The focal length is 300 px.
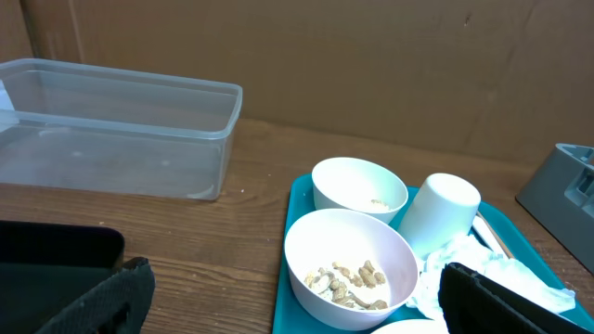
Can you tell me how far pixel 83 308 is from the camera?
2.54 inches

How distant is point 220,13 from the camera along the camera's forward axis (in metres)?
0.54

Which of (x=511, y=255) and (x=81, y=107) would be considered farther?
(x=81, y=107)

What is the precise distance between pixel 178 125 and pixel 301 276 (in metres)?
0.32

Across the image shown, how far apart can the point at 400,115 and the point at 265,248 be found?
413 millimetres

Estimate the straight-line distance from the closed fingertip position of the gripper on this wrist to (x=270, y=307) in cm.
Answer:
19.3

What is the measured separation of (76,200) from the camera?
13.45 inches

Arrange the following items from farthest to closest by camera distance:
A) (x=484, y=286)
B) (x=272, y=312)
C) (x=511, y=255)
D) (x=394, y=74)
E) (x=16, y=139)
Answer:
(x=394, y=74)
(x=511, y=255)
(x=16, y=139)
(x=272, y=312)
(x=484, y=286)

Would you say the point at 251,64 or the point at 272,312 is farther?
the point at 251,64

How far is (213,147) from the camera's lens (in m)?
0.32

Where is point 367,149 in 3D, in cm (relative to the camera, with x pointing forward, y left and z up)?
(57.6, -13.1, 3.5)

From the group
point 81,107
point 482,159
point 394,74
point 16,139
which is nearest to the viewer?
point 16,139

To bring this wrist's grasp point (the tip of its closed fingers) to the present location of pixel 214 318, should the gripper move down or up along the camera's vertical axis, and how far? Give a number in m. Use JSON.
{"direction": "down", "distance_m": 0.092}

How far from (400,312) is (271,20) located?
495 millimetres

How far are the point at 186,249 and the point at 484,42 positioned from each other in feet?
1.90

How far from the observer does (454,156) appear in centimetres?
60.9

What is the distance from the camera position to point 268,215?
0.37 m

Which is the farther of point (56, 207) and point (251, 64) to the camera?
point (251, 64)

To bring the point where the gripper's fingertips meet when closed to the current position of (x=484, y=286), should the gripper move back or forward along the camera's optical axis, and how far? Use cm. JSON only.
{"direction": "back", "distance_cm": 1.9}

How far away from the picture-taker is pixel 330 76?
576 millimetres

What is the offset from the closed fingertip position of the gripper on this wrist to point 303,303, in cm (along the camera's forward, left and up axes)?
(15.8, -0.5, -8.1)

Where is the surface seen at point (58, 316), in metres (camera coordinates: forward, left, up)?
(0.059, 0.047, -0.029)

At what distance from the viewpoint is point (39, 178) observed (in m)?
0.35

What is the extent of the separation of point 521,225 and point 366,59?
0.37 m

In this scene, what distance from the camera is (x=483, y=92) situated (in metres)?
0.57

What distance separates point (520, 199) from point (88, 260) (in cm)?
58.5

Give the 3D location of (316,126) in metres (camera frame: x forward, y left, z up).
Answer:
(0.628, -0.039, 0.086)
